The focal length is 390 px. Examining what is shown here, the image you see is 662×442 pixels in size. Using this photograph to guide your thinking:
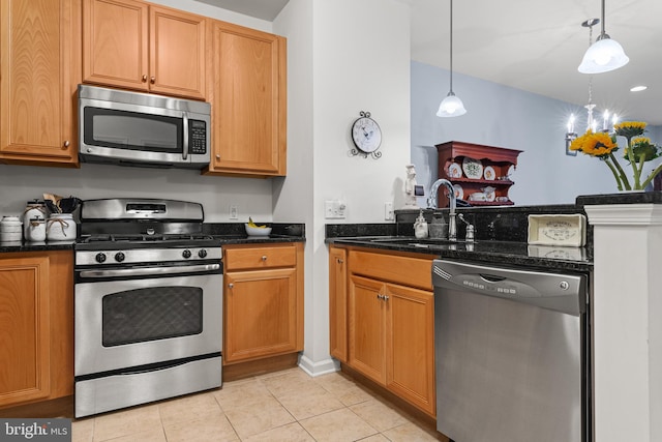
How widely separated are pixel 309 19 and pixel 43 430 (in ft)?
9.43

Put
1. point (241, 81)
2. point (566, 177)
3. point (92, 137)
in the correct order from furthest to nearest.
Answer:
1. point (566, 177)
2. point (241, 81)
3. point (92, 137)

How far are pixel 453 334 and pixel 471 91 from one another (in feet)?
12.7

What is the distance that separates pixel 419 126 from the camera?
14.1 ft

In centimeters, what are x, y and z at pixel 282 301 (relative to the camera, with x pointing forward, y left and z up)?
(270, 33, -56)

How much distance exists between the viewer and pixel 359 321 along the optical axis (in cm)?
240

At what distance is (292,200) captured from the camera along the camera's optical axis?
296cm

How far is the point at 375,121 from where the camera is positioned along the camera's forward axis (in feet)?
9.60

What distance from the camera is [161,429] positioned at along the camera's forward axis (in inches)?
77.7

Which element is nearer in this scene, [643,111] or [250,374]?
[250,374]

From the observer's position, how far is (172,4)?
285 centimetres

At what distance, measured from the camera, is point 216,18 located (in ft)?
9.93

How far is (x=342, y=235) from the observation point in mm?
2764

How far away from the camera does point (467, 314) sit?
1634 mm

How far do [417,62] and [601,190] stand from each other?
461 centimetres

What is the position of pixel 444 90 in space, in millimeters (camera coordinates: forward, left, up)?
(4512, -1305, 1502)

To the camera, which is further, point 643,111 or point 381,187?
point 643,111

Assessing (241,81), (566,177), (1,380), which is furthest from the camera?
(566,177)

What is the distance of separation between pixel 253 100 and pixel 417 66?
7.35ft

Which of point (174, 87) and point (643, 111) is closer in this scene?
point (174, 87)

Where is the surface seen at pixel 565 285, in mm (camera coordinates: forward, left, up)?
(1264, -756, -207)

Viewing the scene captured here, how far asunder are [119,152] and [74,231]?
0.55 metres

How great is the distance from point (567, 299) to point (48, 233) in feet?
8.64
